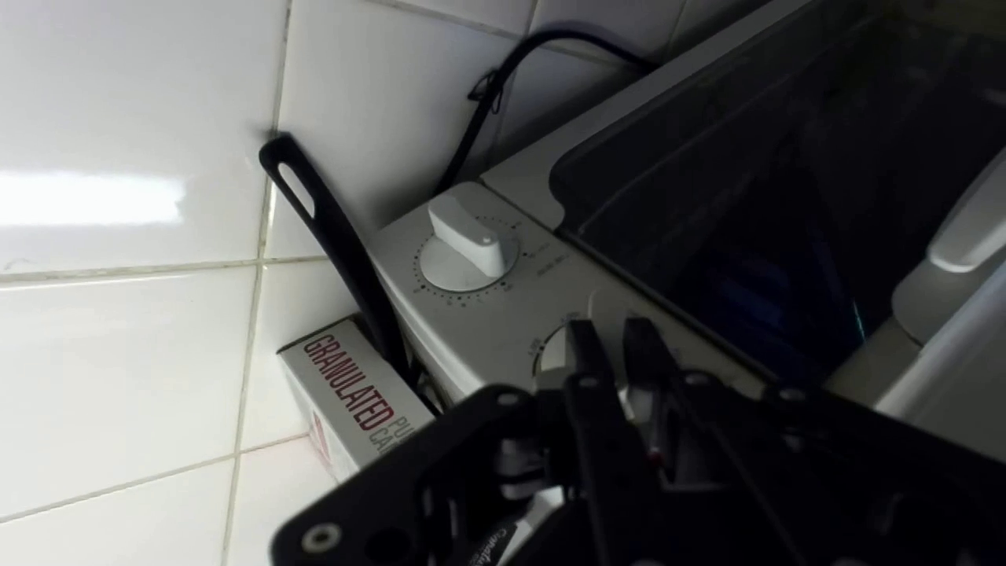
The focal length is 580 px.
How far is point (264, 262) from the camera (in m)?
0.248
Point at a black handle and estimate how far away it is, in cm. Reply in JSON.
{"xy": [280, 152], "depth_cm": 22.2}
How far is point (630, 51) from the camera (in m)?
0.324
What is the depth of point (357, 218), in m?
0.267
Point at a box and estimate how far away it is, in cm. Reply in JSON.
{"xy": [365, 411], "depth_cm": 25.4}
